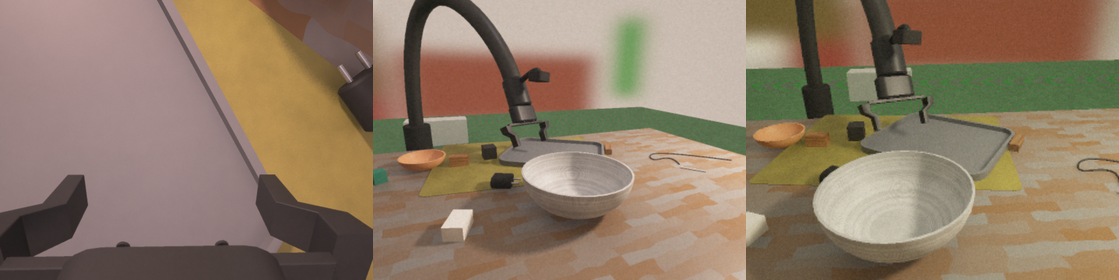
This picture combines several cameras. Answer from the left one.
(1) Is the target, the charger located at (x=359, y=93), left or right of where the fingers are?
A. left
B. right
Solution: B. right
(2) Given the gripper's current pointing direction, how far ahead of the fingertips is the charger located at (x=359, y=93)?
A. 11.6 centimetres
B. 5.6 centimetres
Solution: B. 5.6 centimetres
